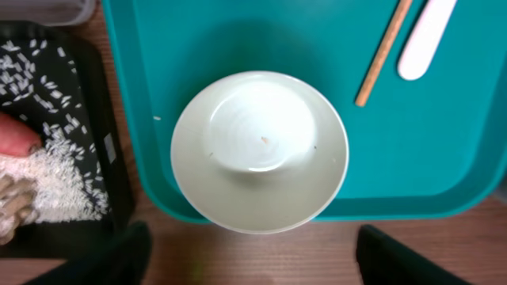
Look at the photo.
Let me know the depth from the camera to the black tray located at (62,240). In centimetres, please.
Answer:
24.5
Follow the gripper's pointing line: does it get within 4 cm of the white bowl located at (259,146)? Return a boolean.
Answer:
True
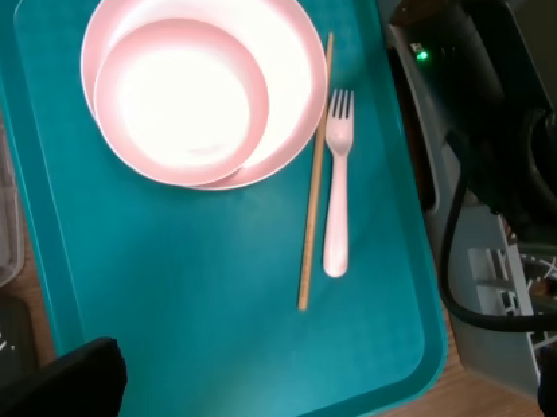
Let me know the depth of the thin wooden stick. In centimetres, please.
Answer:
38.5
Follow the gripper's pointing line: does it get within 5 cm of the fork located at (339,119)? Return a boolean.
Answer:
True
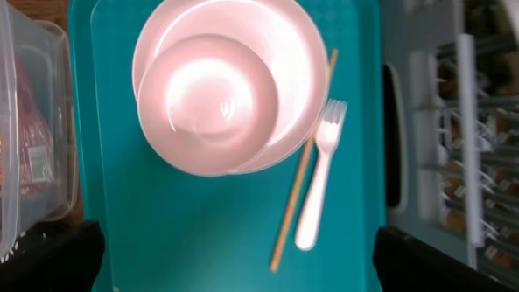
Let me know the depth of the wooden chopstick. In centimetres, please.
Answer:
29.5
